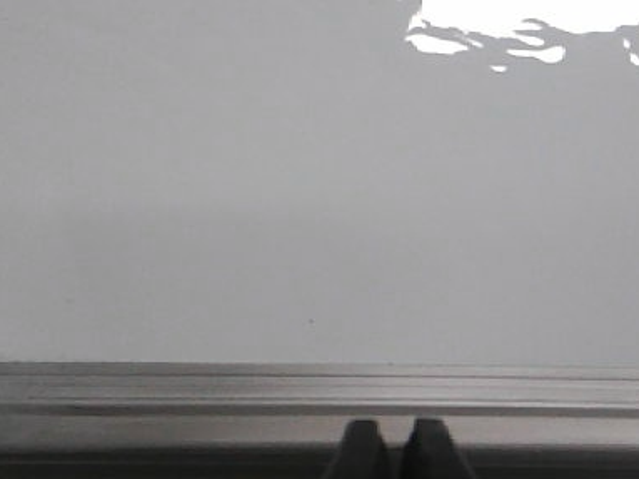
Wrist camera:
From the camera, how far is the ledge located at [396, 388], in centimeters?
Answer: 18.3 centimeters.
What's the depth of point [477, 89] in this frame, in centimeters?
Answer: 19.4 centimeters.
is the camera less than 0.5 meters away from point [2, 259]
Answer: Yep.
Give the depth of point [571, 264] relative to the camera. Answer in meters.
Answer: 0.185 meters.
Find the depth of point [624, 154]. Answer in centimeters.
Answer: 18.9 centimeters.
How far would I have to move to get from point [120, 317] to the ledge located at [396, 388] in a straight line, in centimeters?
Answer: 6.4 centimeters.
